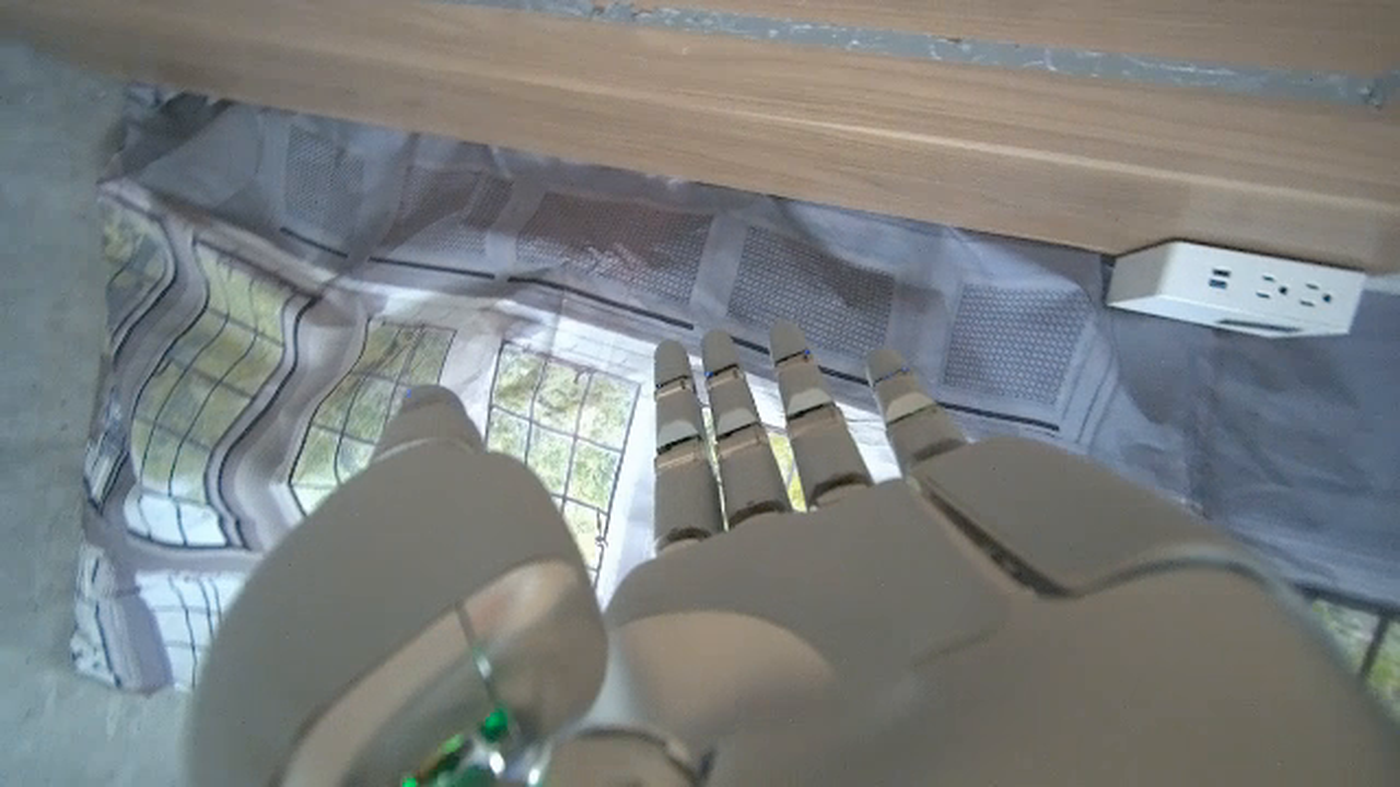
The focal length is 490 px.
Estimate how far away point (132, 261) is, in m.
0.66
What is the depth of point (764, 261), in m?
0.51
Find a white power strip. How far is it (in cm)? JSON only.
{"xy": [1232, 291], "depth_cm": 39.8}
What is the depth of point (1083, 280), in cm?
46.8
